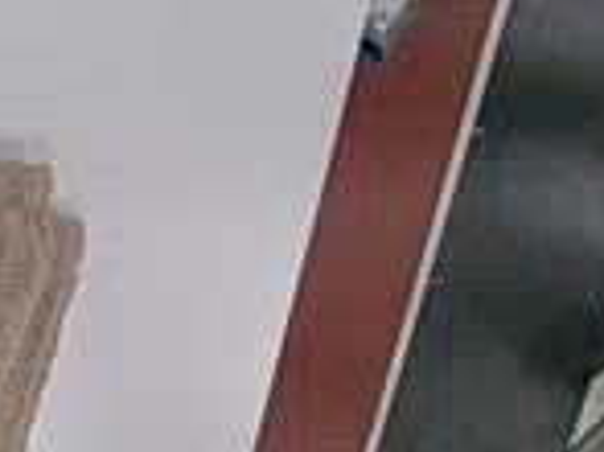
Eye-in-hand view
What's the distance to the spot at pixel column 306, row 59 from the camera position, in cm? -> 39.6 cm
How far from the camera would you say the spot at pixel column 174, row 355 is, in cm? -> 38.4 cm
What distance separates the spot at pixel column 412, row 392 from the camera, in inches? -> 135.3 in
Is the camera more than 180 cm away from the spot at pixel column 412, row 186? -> yes
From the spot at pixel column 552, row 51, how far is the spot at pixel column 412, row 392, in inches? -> 53.5 in
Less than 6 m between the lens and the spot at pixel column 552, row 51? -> yes
